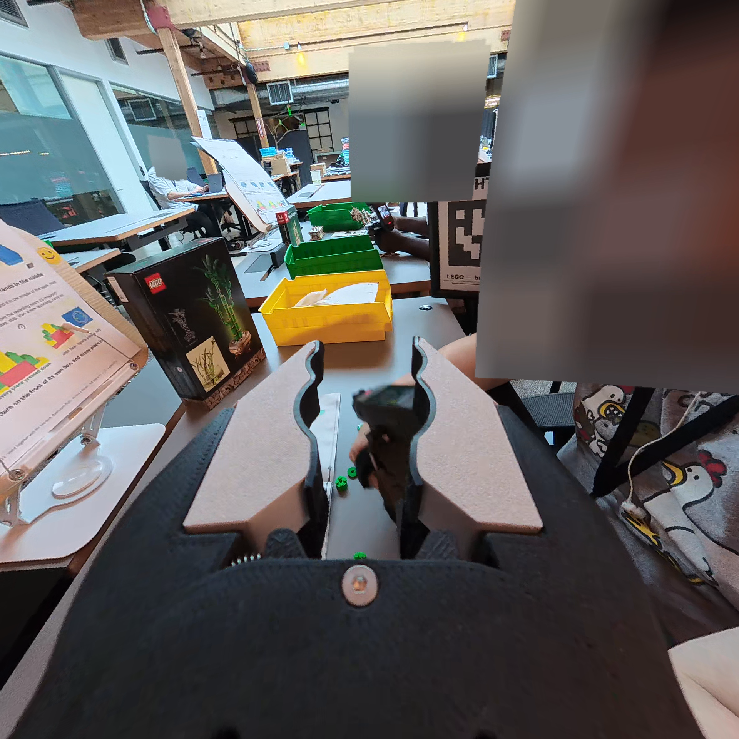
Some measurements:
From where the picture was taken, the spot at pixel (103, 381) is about 43 cm away.
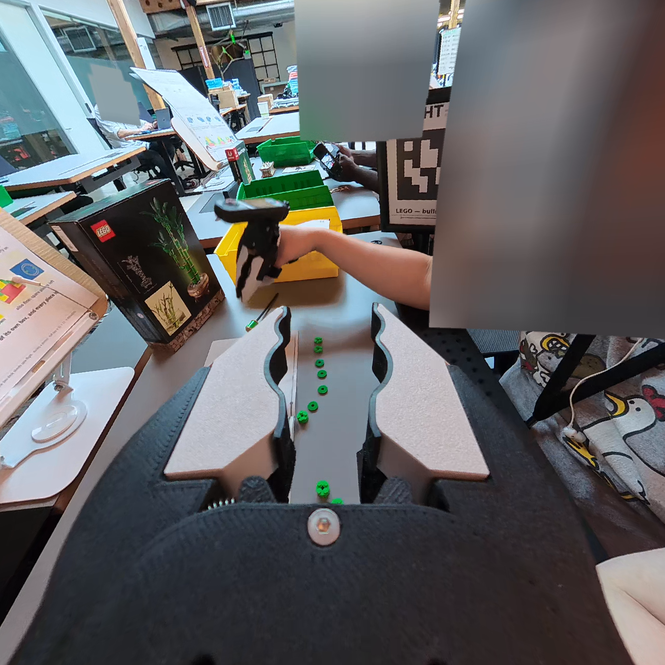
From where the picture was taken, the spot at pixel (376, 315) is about 12 cm away.
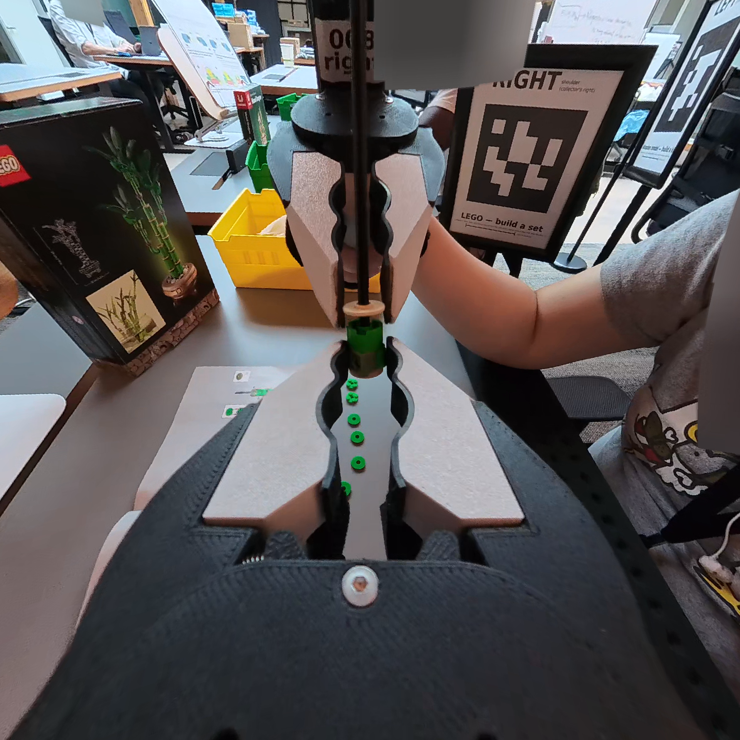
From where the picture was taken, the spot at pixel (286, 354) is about 45 cm away.
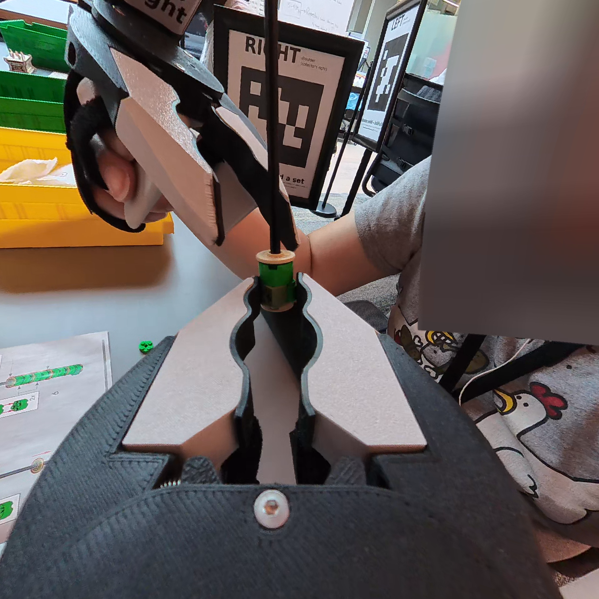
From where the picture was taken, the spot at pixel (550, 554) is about 35 cm away.
